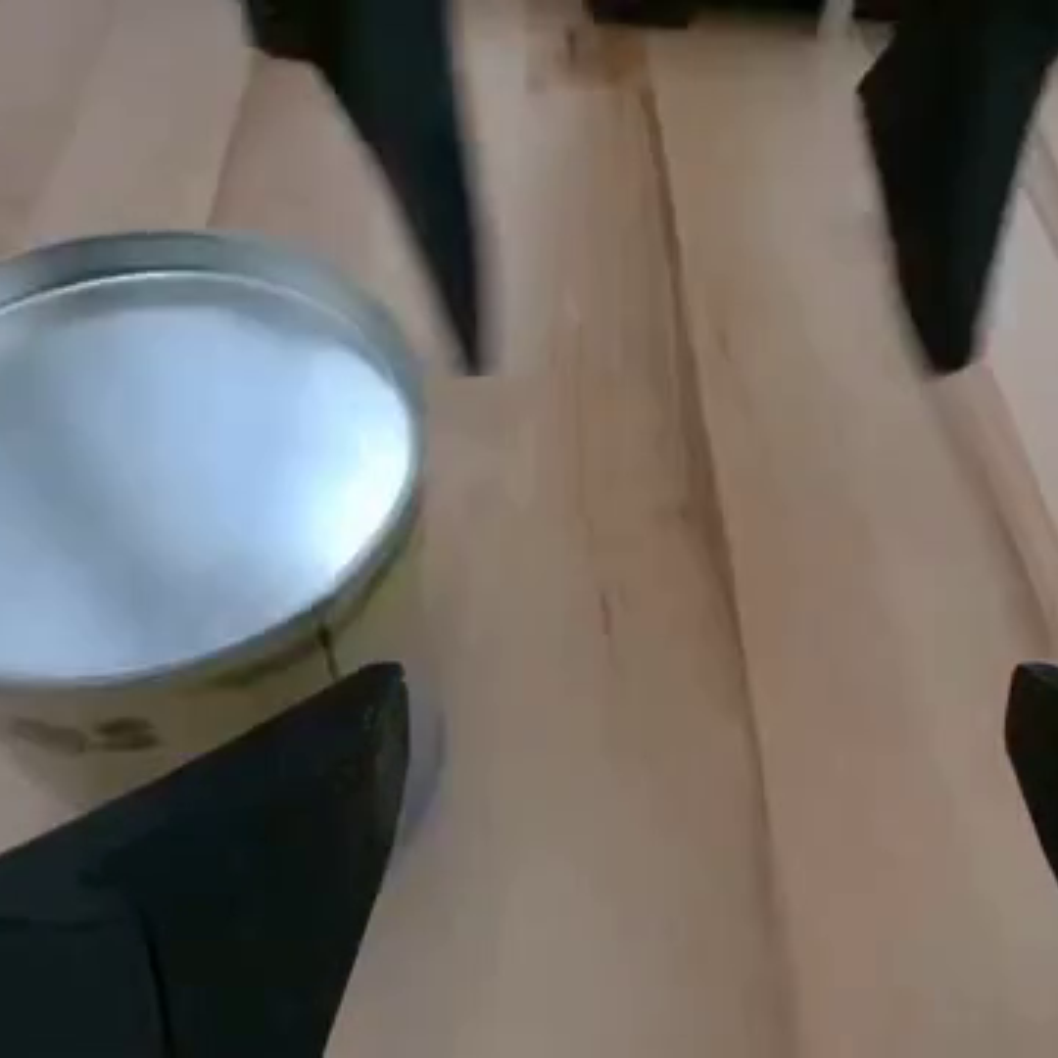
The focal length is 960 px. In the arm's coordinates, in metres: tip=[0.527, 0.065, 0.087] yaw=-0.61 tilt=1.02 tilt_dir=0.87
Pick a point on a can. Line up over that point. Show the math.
Can: at (107, 468)
Spot straight below the gripper: (620, 914)
Gap right in the image ≈ -0.071 m
Gap up in the image ≈ 0.018 m
Image right, in the arm's axes = (cos(yaw), sin(yaw)) = (cos(-0.61), sin(-0.61)) = (0.820, -0.573)
Image up, in the arm's axes = (-sin(yaw), cos(yaw)) = (0.573, 0.820)
Move = gap right × image right + gap up × image up = -0.071 × (0.820, -0.573) + 0.018 × (0.573, 0.820) = (-0.048, 0.055) m
Target = tip + move = (0.527, 0.065) + (-0.048, 0.055) = (0.479, 0.120) m
Length of the move = √((-0.048)² + 0.055²) = 0.073 m
Lined up before the move (within 0.02 m)? 0.073 ≥ 0.02, so no
